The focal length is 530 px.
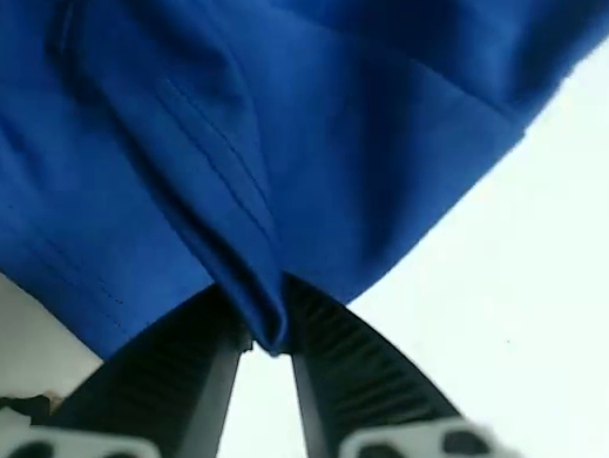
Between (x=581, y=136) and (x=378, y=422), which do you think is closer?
(x=378, y=422)

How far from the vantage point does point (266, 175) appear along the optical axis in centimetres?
16.2

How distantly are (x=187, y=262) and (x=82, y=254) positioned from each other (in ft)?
0.10

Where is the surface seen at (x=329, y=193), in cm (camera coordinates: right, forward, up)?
(0.8, 16.8, 1.1)

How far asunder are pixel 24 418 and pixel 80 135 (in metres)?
0.09

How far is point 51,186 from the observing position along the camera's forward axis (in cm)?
15.3

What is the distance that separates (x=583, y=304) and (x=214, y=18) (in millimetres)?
166

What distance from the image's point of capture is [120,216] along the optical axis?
157mm

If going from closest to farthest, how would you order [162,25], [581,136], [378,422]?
[378,422]
[162,25]
[581,136]

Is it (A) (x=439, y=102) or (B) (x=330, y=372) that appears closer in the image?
(B) (x=330, y=372)

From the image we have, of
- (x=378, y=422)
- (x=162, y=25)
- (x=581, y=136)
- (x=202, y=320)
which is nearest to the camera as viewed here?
(x=378, y=422)

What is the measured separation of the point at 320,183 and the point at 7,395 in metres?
0.12

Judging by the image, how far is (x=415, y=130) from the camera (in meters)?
0.17

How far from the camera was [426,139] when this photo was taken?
0.542 ft

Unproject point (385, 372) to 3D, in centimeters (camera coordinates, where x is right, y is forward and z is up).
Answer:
(1.5, 9.8, -2.6)

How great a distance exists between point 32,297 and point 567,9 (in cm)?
19.0

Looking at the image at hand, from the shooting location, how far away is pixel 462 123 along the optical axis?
0.544 ft

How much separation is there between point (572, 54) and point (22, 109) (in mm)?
167

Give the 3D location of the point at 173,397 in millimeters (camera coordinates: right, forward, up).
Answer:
(-22, 92, -29)

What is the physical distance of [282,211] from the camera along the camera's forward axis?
16.6 cm

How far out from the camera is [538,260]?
19.4cm

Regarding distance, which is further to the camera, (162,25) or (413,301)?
(413,301)

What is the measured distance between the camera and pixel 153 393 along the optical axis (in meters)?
0.09
